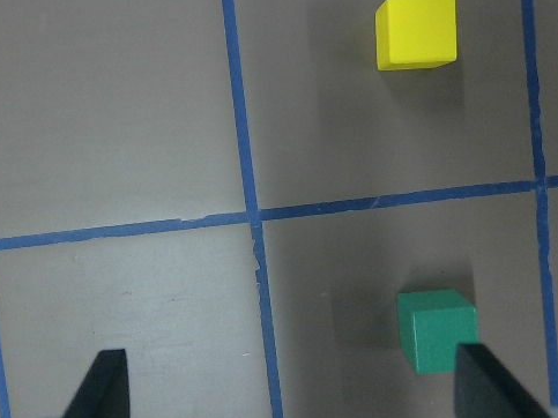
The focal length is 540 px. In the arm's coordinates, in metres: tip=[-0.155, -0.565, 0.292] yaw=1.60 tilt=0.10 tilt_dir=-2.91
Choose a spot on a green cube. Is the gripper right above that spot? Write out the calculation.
Green cube: at (436, 319)
Going straight down, the gripper lands at: (270, 227)
Gap right in the image ≈ 0.124 m
Gap up in the image ≈ -0.068 m
Image right, in the arm's axes = (cos(yaw), sin(yaw)) = (cos(1.60), sin(1.60)) = (-0.029, 1.000)
Image up, in the arm's axes = (-sin(yaw), cos(yaw)) = (-1.000, -0.029)
Move = gap right × image right + gap up × image up = 0.124 × (-0.029, 1.000) + (-0.068) × (-1.000, -0.029) = (0.064, 0.126) m
Goal = tip + move = (-0.155, -0.565) + (0.064, 0.126) = (-0.091, -0.439) m
Distance to move = √(0.064² + 0.126²) = 0.141 m
Lined up (within 0.02 m)? 0.141 ≥ 0.02, so no
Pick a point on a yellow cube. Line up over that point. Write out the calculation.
Yellow cube: at (416, 24)
Going straight down, the gripper lands at: (270, 227)
Gap right in the image ≈ 0.110 m
Gap up in the image ≈ 0.154 m
Image right, in the arm's axes = (cos(yaw), sin(yaw)) = (cos(1.60), sin(1.60)) = (-0.029, 1.000)
Image up, in the arm's axes = (-sin(yaw), cos(yaw)) = (-1.000, -0.029)
Move = gap right × image right + gap up × image up = 0.110 × (-0.029, 1.000) + 0.154 × (-1.000, -0.029) = (-0.157, 0.106) m
Goal = tip + move = (-0.155, -0.565) + (-0.157, 0.106) = (-0.312, -0.459) m
Distance to move = √((-0.157)² + 0.106²) = 0.189 m
Lined up already (within 0.02 m)? 0.189 ≥ 0.02, so no
